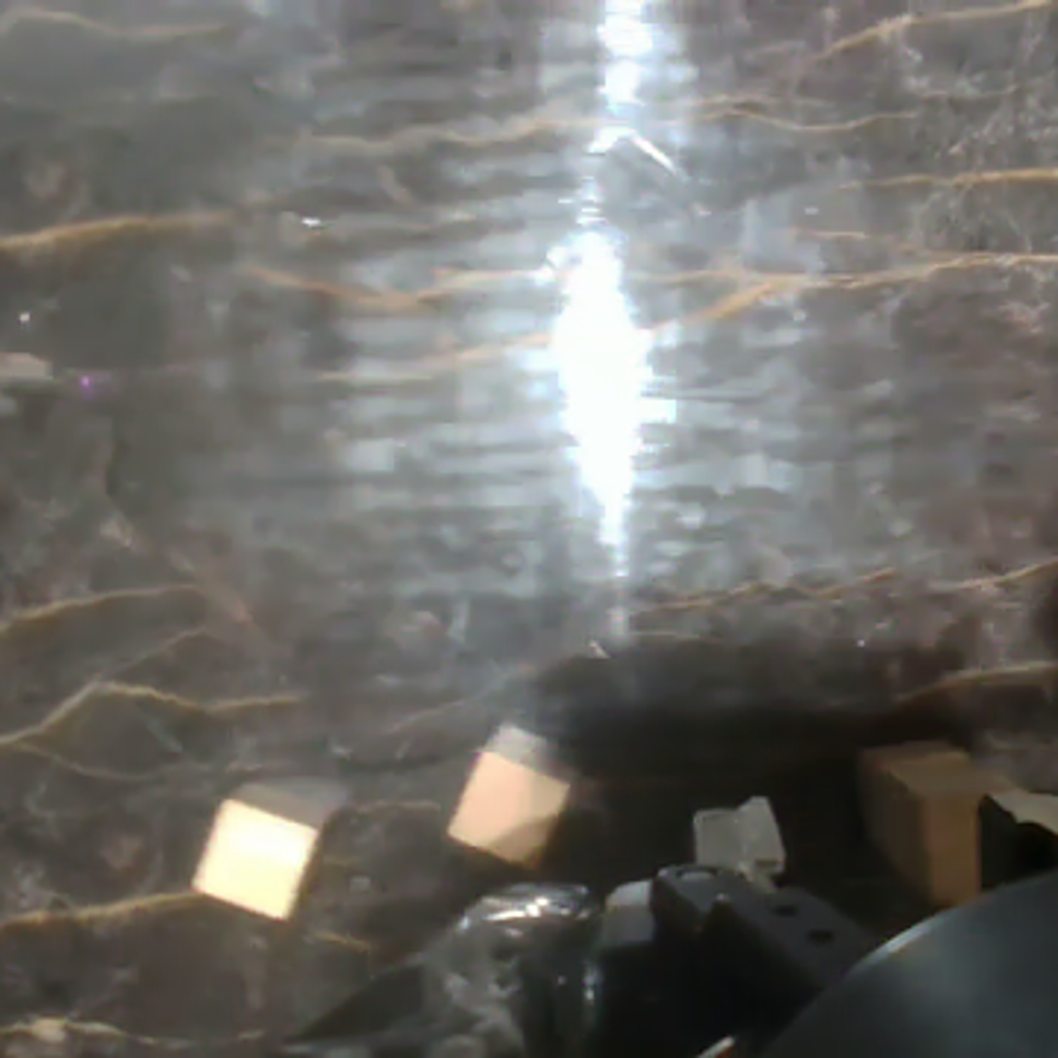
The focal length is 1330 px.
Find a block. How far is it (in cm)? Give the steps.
Pixel: (271, 818)
Edges: (235, 904), (294, 779)
Span in pixels = sqrt((294 - 235)**2 + (904 - 779)**2) = 138 px
True span ~ 3.1 cm
Depth = focal length * true span / span in pixels = 1330 * 3.1 / 138 = 29.9 cm
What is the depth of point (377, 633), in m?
0.295
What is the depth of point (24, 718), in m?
0.293
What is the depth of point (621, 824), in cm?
29.7
